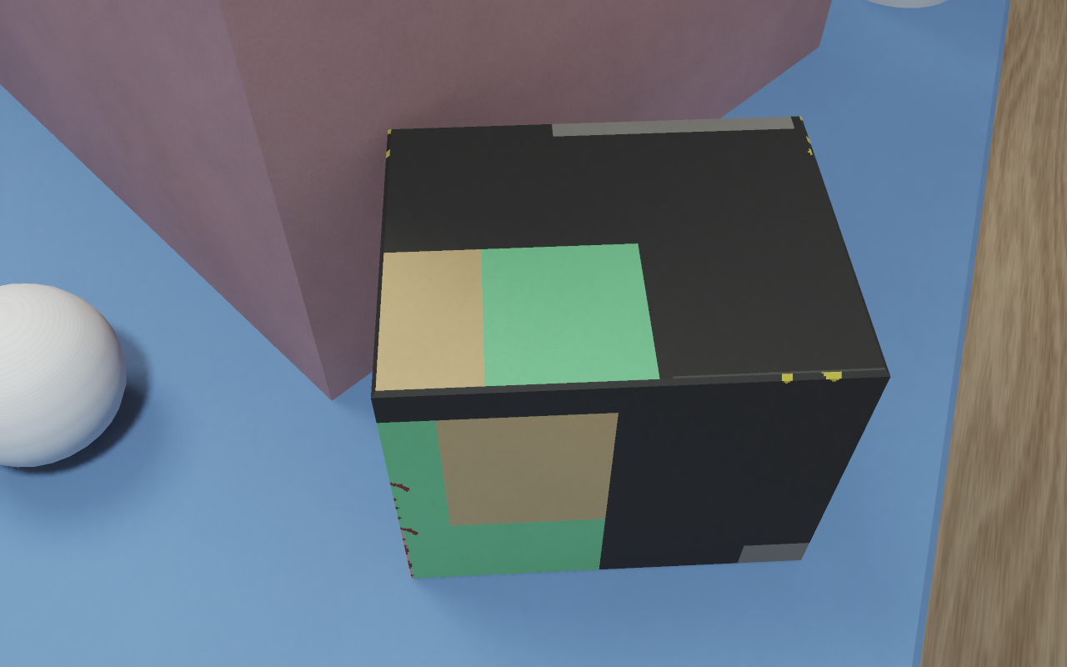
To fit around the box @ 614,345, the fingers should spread 8 centimetres.
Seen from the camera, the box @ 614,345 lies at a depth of 16 centimetres.
